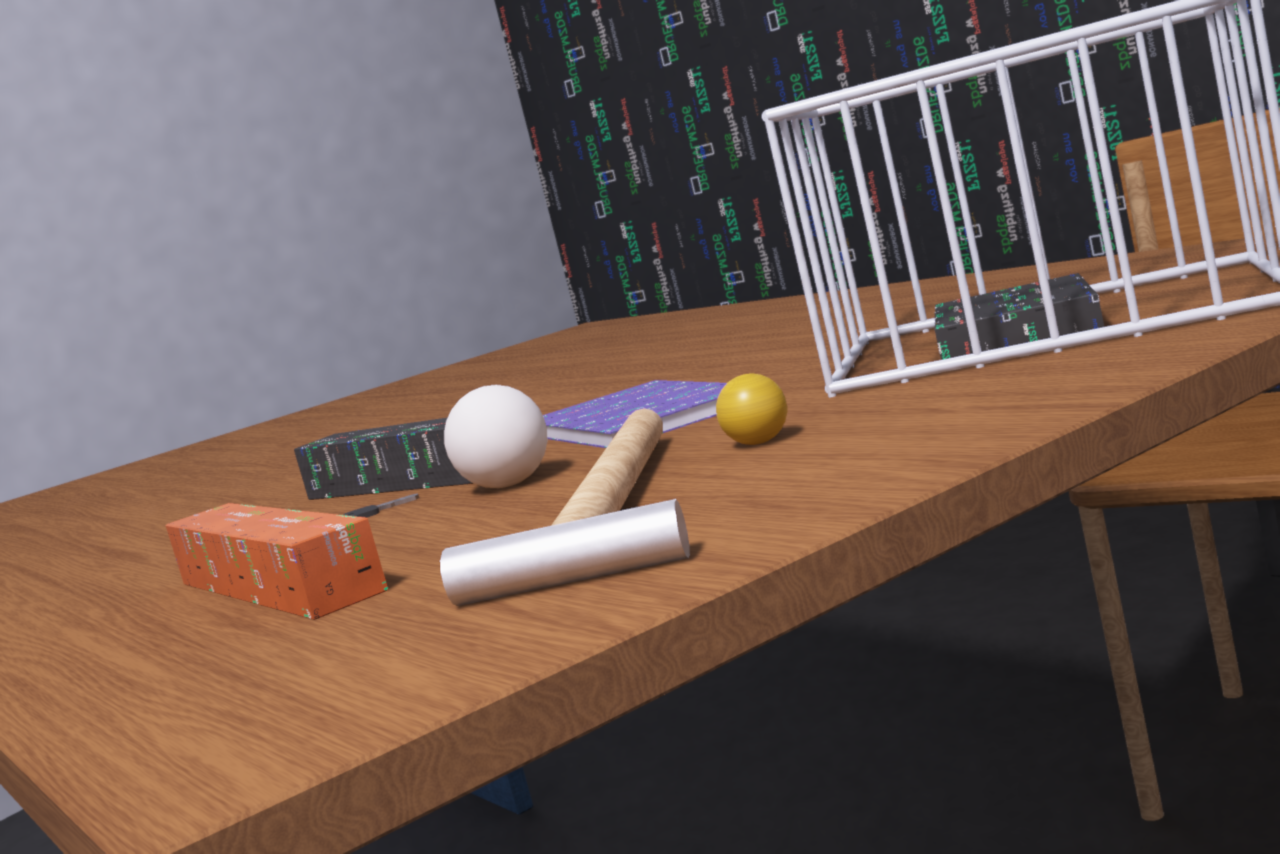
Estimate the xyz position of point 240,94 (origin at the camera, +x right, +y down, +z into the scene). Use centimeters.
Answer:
(-103.2, -85.9, 361.2)

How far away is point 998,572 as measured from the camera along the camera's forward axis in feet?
9.688

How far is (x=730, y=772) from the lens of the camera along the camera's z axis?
7.553ft

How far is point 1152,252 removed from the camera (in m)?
1.259

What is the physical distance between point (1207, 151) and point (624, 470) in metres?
1.469

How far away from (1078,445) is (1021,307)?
27.4 cm

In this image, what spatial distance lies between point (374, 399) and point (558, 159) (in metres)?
2.783

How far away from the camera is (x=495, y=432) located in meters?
0.876

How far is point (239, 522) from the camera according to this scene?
2.582ft

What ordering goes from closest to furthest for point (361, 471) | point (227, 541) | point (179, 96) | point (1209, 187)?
point (227, 541)
point (361, 471)
point (1209, 187)
point (179, 96)

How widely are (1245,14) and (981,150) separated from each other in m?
2.751

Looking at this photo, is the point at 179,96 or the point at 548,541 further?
the point at 179,96

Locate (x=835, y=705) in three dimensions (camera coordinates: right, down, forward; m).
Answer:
(0.345, 0.492, 2.468)

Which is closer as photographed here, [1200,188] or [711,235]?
[1200,188]

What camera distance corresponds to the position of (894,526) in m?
0.620

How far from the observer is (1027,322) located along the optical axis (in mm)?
939

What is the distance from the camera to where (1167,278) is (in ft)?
3.506
